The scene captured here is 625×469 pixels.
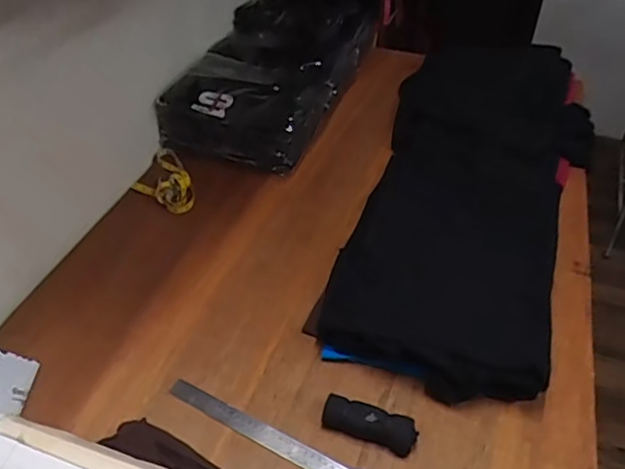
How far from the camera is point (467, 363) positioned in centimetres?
78.0

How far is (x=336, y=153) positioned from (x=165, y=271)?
482 mm

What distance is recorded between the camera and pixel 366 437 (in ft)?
2.530

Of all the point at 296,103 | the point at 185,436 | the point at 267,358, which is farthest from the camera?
the point at 296,103

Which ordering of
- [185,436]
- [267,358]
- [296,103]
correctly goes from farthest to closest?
1. [296,103]
2. [267,358]
3. [185,436]

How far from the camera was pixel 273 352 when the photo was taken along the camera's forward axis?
88.3 centimetres

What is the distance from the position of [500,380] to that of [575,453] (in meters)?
0.142

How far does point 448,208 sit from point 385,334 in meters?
0.488

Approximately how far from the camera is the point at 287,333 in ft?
2.965

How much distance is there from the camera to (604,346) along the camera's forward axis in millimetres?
1895

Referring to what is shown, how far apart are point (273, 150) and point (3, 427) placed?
0.716 m

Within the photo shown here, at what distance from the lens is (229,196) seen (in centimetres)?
116.3

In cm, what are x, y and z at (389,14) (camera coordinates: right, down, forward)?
(21.7, -62.1, 161.7)

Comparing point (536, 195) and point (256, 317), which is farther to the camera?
point (536, 195)

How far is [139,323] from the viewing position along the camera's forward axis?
0.916m

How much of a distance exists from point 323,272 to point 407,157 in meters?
0.371

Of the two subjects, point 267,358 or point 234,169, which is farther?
point 234,169

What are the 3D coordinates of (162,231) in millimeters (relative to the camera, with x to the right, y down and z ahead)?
(-282, -6, 1074)

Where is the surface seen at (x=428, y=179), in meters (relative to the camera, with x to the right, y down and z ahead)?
(0.248, -0.117, 1.226)

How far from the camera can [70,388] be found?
2.694 ft

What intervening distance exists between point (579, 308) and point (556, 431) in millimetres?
304

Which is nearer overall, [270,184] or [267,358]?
[267,358]

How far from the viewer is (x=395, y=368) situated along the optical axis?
33.49 inches
